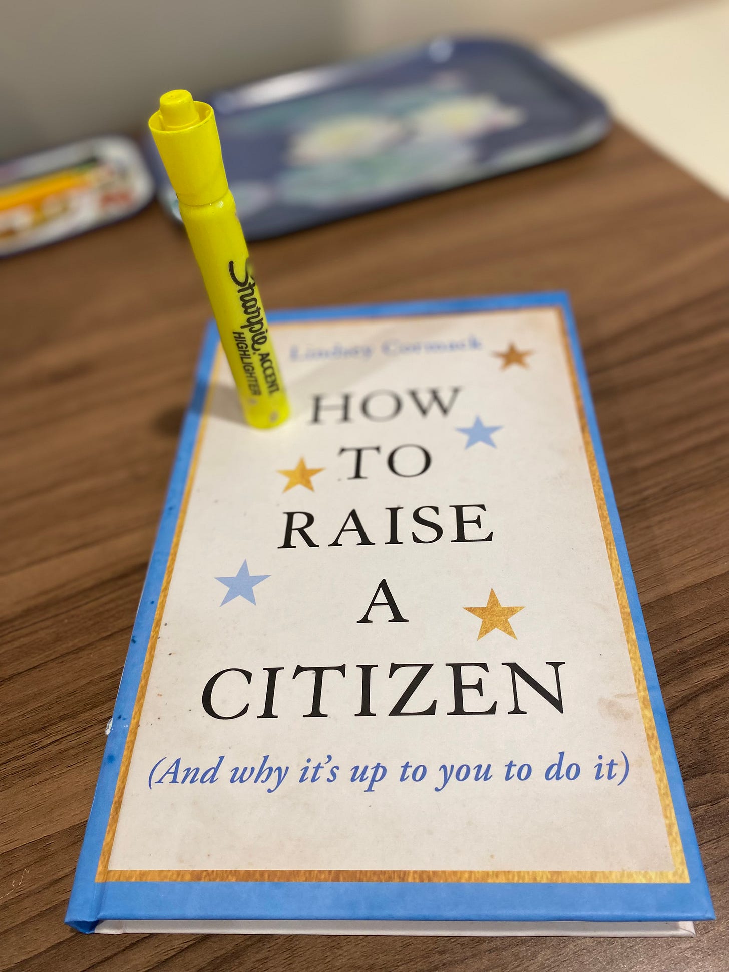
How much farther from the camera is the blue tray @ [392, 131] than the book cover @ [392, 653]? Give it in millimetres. 157
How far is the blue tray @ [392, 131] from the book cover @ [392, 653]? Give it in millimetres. 252
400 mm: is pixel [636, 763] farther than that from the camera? No
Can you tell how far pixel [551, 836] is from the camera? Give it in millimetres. 240
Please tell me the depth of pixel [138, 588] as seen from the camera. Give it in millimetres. 295
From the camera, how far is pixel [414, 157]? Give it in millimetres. 410
